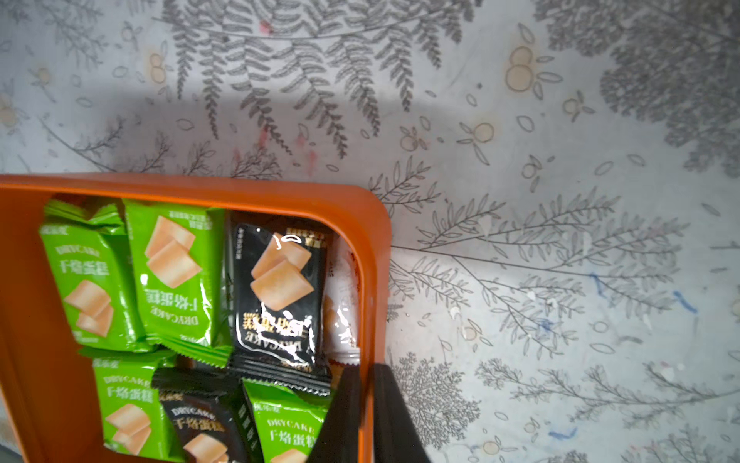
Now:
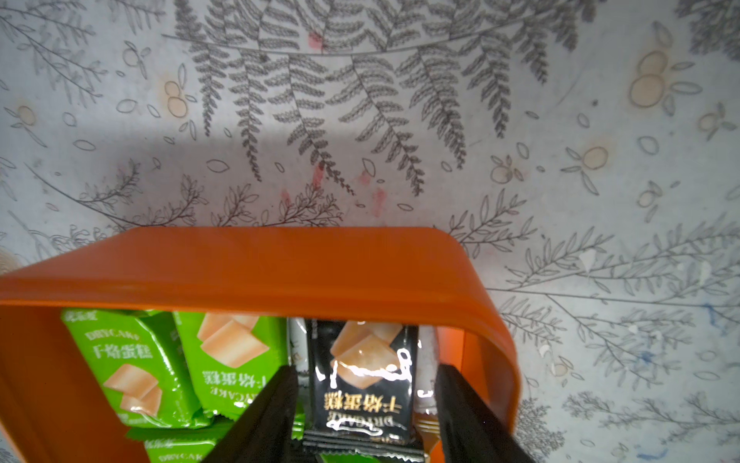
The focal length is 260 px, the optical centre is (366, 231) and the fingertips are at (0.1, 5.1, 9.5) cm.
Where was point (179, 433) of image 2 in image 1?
[124, 355]
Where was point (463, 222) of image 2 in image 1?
[379, 184]
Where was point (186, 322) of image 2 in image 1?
[137, 239]
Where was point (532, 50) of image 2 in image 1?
[428, 41]
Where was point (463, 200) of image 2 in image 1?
[379, 164]
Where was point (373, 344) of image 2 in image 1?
[286, 269]
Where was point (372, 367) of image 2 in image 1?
[284, 290]
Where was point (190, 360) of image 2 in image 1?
[138, 278]
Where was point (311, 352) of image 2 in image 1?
[235, 271]
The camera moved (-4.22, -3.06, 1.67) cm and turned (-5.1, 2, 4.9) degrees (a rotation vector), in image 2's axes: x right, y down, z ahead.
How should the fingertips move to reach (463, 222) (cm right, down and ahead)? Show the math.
Same point in image 1: (379, 184)
Lens distortion: small
Corrected for the turn = (379, 184) rotated by (5.1, -2, -4.9) degrees = (365, 159)
Disparity in x = 365 − 463 = -98 px
Pixels from centre = 365 − 366 = -1 px
Depth = (focal length × move right − pixels from centre × move ahead) ÷ disparity = (260 × (-4.22) − (-1) × 1.67) ÷ (-98) = (-1097.2 − (-1.67)) ÷ (-98) = -1095.53 ÷ (-98) = 11.2 cm
Right of the camera = (x − centre x) × depth ÷ focal length = (463 − 366) × 11.2 ÷ 260 = 4.2 cm
Down from the camera = (y − centre y) × depth ÷ focal length = (222 − 231) × 11.2 ÷ 260 = -0.4 cm
From the fingertips = (right, down, depth) − fingertips = (4.2, -0.4, 11.2) − (0.1, 5.1, 9.5) = (4.1, -5.5, 1.7) cm
Would closing now pinch that exact spot? no
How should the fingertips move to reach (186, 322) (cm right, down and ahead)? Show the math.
Same point in image 1: (137, 239)
Lens distortion: small
Corrected for the turn = (137, 239) rotated by (5.1, -2, -4.9) degrees = (121, 236)
Disparity in y = 236 − 322 = -86 px
Pixels from centre = 236 − 231 = 5 px
Depth = (focal length × move down − pixels from centre × move ahead) ÷ disparity = (260 × (-3.06) − 5 × 1.67) ÷ (-86) = (-795.6 − 8.35) ÷ (-86) = -803.95 ÷ (-86) = 9.3 cm
Right of the camera ≈ -6.5 cm
Down from the camera ≈ 3.1 cm
From the fingertips = (right, down, depth) − fingertips = (-6.5, 3.1, 9.3) − (0.1, 5.1, 9.5) = (-6.6, -2.0, -0.2) cm
Would closing now pinch that exact spot? no
